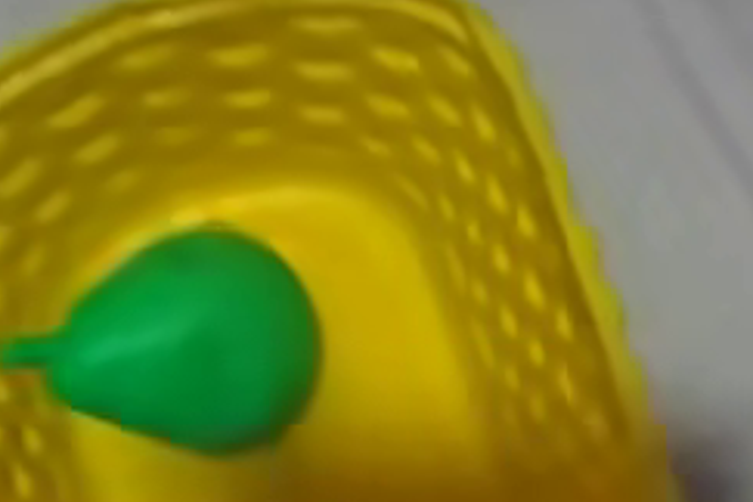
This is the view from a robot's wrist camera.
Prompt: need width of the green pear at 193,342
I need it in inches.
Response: 2.9 inches.

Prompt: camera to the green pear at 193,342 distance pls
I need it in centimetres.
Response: 34.4 centimetres.

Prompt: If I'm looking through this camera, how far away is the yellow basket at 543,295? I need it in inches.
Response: 12.3 inches.

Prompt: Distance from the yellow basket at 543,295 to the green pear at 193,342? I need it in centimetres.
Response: 10.0 centimetres.

